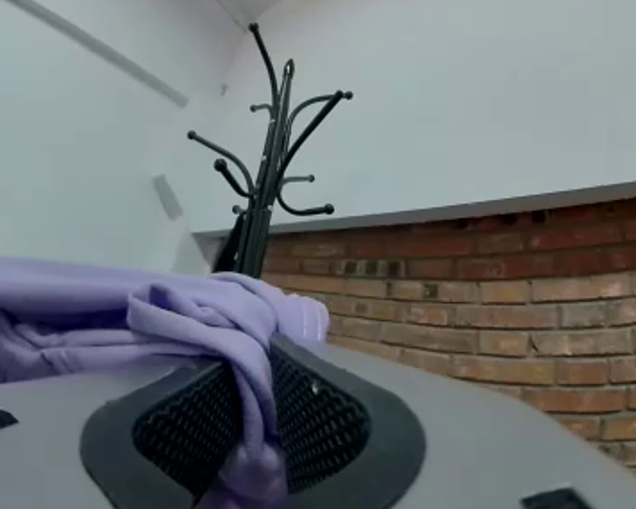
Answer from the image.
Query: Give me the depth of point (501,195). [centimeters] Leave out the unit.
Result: 52.0
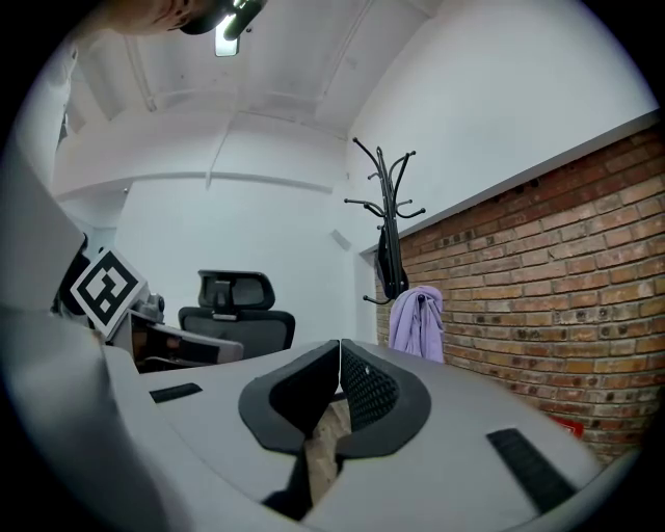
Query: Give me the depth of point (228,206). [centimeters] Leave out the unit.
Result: 117.2
